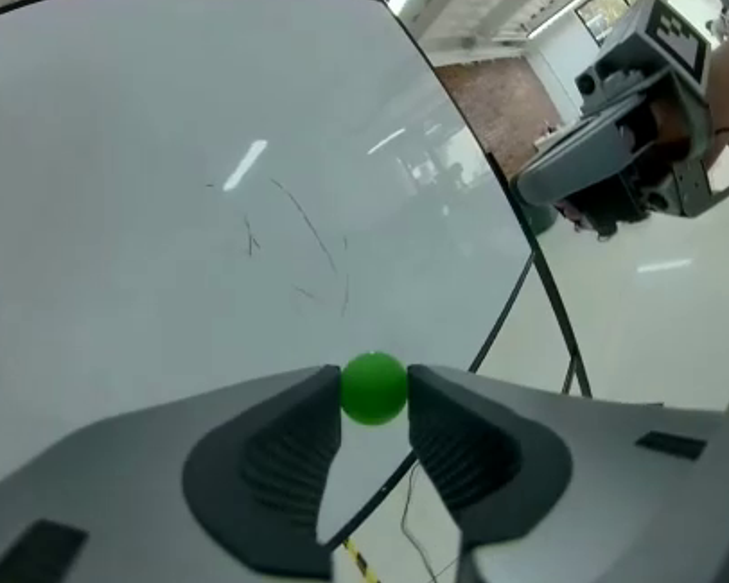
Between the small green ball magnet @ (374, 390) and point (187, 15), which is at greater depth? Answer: Point (187, 15).
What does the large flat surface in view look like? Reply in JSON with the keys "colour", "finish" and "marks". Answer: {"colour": "white or pale grey", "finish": "glossy, with reflections of lights", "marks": "a few thin dark lines"}
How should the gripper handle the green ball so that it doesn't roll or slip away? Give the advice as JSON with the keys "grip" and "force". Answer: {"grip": "hold it between the pads, centred on the middle of the ball", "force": "gentle but steady, so it isn't squeezed out"}
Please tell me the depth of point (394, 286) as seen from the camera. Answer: 423 millimeters.
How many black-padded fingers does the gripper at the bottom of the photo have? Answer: The gripper has two black-padded fingers.
